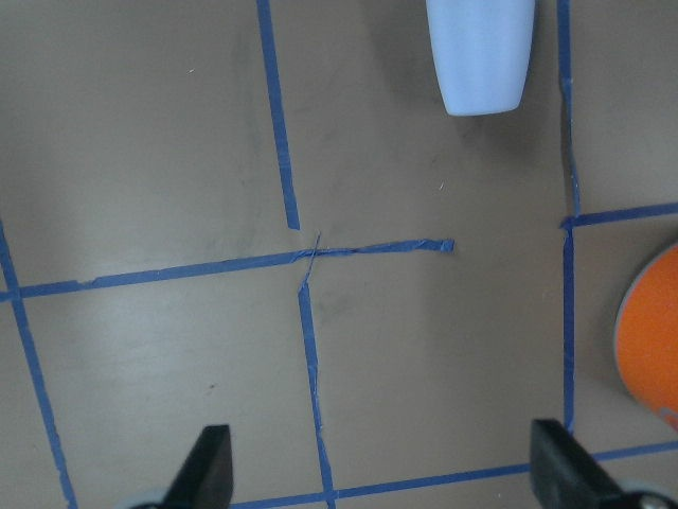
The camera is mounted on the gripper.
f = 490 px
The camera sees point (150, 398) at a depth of 44.3 cm.
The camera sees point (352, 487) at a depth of 47.2 cm.
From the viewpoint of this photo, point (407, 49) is 39.4 cm away.
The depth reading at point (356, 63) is 39.4 cm.
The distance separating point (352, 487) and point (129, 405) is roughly 22.1 cm.
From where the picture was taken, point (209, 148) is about 40.1 cm away.
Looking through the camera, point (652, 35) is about 40.0 cm away.
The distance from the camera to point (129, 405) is 44.4 cm.
